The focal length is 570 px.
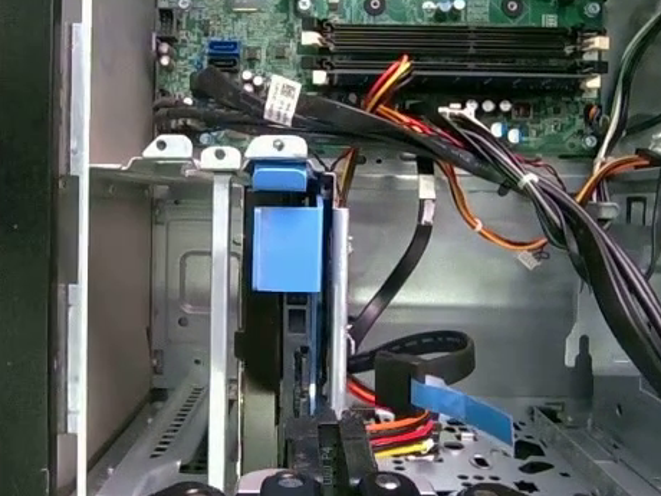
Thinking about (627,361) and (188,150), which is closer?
(188,150)

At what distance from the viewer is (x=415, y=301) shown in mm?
337

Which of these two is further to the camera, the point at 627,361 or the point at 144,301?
the point at 144,301

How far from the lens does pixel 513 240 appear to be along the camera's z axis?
1.036ft

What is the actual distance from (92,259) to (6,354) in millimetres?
75

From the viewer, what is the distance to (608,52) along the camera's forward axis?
321 millimetres

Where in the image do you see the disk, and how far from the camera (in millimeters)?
[288,246], 175 millimeters

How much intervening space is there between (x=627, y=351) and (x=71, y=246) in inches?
7.68

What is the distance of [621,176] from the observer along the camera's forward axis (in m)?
0.289

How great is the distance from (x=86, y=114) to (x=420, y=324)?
0.232 m

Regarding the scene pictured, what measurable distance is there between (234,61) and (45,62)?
15.9cm

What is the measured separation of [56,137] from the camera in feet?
0.514

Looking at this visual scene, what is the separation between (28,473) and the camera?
0.160 metres

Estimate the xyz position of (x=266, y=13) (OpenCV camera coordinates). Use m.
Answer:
(-0.035, -0.129, 0.305)

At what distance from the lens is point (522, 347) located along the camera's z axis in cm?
34.2

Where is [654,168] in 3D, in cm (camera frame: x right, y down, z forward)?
(14.4, -3.5, 26.1)

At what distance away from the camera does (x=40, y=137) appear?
15.3cm

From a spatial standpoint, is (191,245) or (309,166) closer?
(309,166)
